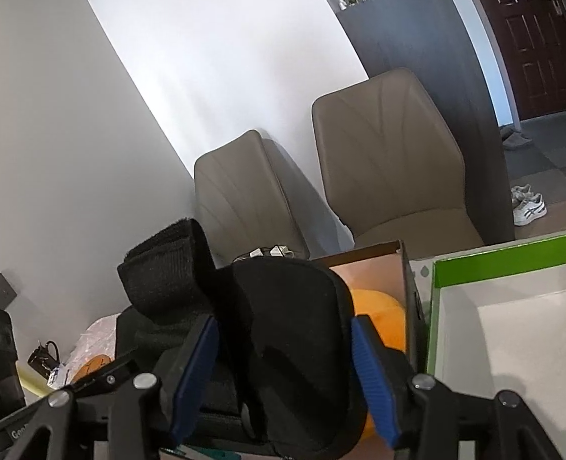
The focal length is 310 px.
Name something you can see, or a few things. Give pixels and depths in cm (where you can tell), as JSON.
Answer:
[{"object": "orange soft toy", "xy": [381, 318]}, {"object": "green-rimmed box", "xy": [546, 248], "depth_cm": 19.8}]

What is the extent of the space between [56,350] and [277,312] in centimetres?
89.1

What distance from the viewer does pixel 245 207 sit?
120.4 cm

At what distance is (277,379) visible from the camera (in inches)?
4.56

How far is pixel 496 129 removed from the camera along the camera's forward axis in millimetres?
837

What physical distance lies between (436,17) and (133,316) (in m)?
1.07

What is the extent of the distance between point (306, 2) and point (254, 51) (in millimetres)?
263

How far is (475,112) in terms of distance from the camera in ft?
2.74

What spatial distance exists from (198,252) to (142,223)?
1.06 meters

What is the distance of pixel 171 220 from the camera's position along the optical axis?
1.21 meters

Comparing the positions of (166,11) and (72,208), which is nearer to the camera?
(72,208)

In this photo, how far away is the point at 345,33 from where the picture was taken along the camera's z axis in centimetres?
84.0

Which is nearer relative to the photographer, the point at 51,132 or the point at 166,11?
the point at 51,132

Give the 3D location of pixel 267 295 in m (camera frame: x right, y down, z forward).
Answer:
(-0.007, 0.028, 0.128)

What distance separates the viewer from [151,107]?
1.21 m

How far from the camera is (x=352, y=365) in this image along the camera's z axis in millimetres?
112

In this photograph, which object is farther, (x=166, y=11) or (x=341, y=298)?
(x=166, y=11)

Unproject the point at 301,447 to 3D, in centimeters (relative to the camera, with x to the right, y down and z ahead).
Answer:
(0.8, 9.3, 10.7)
